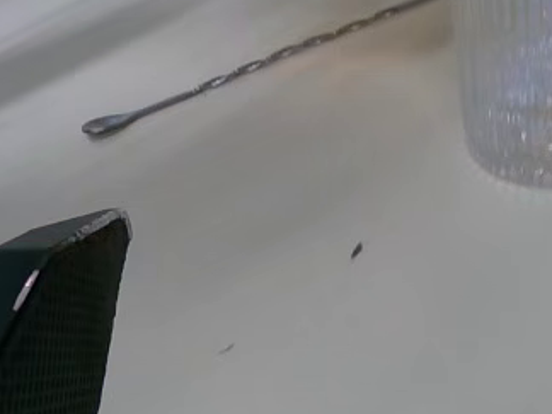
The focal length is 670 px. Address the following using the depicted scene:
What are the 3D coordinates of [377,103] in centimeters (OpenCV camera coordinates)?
(4.9, -5.0, 32.0)

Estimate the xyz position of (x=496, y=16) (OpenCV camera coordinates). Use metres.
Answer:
(0.073, -0.063, 0.217)

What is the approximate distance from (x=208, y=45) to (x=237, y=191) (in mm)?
134

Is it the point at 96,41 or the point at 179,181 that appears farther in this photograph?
the point at 96,41

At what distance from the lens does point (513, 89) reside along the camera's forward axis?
9.17 inches

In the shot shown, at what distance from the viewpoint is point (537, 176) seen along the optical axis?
0.254 meters

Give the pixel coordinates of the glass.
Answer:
[551, 33]

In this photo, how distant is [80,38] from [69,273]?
0.397 m

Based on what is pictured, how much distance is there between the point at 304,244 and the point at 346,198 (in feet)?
0.094

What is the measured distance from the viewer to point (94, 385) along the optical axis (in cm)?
8.9

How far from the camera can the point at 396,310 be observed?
9.27 inches

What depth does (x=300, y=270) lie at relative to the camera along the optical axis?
0.849 ft

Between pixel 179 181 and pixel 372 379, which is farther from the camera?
pixel 179 181

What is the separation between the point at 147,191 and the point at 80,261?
0.765 ft

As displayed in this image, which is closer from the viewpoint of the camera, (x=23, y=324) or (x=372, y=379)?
(x=23, y=324)

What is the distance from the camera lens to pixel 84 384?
8.4 cm

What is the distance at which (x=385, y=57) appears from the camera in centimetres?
34.4

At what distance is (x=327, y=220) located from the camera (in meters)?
0.274
